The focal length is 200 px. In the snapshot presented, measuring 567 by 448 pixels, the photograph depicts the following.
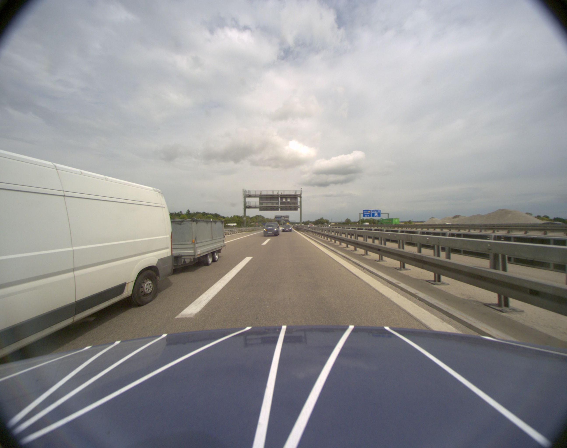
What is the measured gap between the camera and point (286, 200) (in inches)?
2083

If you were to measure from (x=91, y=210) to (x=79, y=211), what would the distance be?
7.5 inches

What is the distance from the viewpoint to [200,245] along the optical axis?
652cm

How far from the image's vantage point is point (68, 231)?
2605 mm

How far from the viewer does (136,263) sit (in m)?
3.73

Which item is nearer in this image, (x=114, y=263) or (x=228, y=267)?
(x=114, y=263)

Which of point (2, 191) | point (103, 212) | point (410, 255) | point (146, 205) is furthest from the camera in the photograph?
point (410, 255)

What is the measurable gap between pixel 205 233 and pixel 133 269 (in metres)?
3.64

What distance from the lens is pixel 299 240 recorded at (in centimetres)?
1906

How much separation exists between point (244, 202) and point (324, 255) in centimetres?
4380

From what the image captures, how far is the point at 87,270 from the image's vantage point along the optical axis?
2.80 metres

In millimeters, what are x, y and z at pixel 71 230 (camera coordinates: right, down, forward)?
(-2832, 63, 2649)

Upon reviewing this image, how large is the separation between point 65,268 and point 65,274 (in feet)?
0.27

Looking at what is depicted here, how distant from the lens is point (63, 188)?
2644 millimetres

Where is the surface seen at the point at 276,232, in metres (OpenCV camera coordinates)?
(-1.07, 0.81, 24.97)

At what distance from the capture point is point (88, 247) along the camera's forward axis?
2.84m

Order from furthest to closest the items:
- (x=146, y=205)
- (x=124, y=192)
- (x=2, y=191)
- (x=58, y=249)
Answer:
(x=146, y=205) > (x=124, y=192) > (x=58, y=249) > (x=2, y=191)

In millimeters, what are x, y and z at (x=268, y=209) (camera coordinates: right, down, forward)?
(-4221, -4382, 53190)

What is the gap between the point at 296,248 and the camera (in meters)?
13.3

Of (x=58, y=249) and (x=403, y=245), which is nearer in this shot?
(x=58, y=249)

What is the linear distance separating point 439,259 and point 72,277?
1128cm

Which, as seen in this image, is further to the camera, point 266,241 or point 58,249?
point 266,241

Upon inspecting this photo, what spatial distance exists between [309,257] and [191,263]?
547 cm
